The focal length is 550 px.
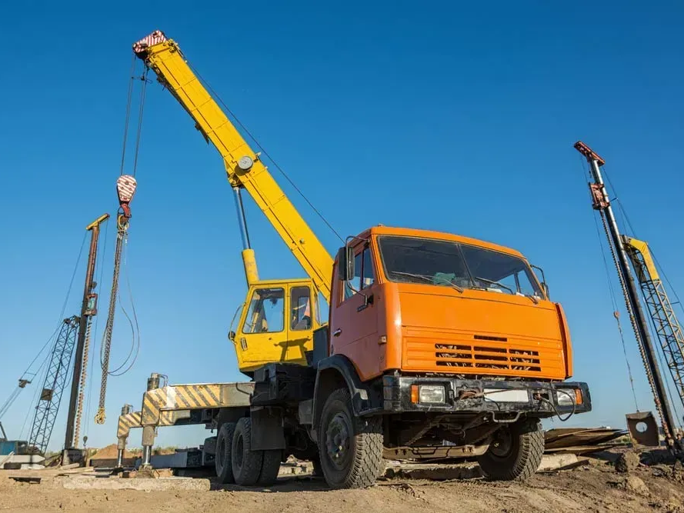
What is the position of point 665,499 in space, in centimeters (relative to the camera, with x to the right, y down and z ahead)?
(397, 299, 663)

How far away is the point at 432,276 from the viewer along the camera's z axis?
256 inches

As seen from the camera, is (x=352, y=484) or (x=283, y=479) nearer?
(x=352, y=484)

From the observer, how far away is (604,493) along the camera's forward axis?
6.67 m

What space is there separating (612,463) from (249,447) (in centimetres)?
735

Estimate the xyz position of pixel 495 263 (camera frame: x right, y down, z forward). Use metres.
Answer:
(2.01, 0.09, 7.12)

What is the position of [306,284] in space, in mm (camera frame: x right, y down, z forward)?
(-678, 536, 10552)

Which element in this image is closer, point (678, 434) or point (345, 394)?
point (345, 394)

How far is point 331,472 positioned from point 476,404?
2101 millimetres

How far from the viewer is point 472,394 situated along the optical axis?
5.56 meters

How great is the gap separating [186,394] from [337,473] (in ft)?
12.7

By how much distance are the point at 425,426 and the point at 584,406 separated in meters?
1.85

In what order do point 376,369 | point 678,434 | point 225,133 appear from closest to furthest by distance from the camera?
point 376,369
point 225,133
point 678,434

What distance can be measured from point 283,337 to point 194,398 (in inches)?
74.1

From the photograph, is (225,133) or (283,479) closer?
(283,479)

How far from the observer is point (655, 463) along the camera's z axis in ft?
66.1

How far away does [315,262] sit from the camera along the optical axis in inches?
493

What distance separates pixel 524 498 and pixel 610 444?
17.8 ft

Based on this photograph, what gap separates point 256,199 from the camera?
13427 mm

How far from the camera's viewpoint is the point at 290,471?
12.6 m

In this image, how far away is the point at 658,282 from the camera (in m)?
36.1

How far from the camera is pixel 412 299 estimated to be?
5.88 metres

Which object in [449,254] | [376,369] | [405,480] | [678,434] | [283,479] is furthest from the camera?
[678,434]
